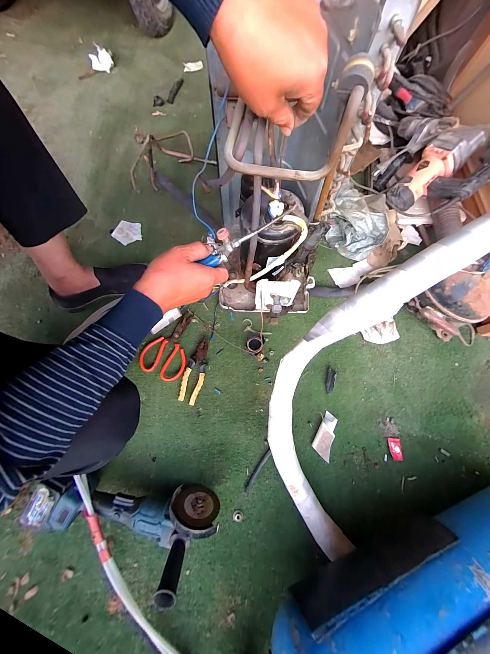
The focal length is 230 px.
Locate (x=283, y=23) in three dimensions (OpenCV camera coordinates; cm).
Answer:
(3.3, -25.5, 19.7)

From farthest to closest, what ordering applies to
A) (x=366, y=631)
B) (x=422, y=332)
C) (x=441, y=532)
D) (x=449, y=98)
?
1. (x=449, y=98)
2. (x=422, y=332)
3. (x=441, y=532)
4. (x=366, y=631)

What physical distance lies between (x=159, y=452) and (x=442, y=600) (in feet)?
1.84

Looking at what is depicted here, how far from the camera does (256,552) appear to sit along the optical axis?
50.4cm

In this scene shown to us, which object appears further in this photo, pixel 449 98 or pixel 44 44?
pixel 44 44

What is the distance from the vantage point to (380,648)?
0.32 meters

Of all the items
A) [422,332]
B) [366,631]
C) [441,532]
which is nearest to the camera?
[366,631]

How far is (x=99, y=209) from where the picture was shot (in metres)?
0.81

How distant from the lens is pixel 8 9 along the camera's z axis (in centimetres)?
127.2

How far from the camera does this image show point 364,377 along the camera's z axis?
2.110 ft

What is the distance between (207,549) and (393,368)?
0.64 metres

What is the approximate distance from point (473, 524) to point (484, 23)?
1.57m

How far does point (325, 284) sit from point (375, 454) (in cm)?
48.3

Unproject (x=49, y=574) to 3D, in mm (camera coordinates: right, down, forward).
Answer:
(-414, 524, 488)

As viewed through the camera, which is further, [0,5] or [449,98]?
[0,5]

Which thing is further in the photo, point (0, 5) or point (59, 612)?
point (0, 5)

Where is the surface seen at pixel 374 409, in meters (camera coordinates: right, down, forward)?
(0.341, 0.217, 0.610)

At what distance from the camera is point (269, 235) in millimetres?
440

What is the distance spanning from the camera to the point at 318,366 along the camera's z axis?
636 millimetres

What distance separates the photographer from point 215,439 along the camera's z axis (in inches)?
21.88

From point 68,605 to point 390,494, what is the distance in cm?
73.1

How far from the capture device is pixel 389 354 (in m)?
0.66

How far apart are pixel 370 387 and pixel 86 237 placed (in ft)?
3.25
